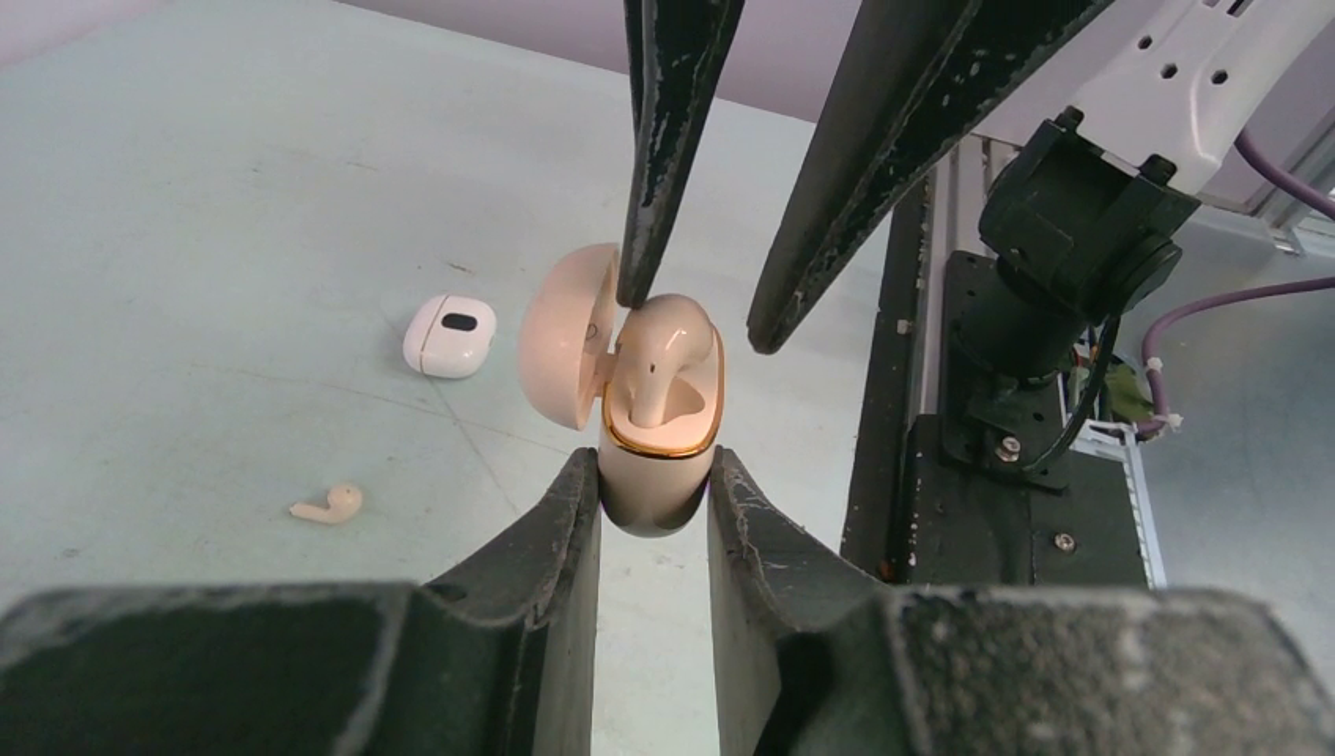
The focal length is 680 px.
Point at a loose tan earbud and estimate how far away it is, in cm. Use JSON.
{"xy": [329, 504], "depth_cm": 30.8}
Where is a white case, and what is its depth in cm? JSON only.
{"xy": [447, 334], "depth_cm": 36.6}
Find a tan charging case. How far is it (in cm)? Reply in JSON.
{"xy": [658, 490], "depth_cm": 12.4}
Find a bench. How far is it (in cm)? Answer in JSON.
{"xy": [238, 189], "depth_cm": 46.4}
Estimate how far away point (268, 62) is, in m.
0.584
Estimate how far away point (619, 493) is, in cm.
12.7
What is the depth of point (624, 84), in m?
0.632
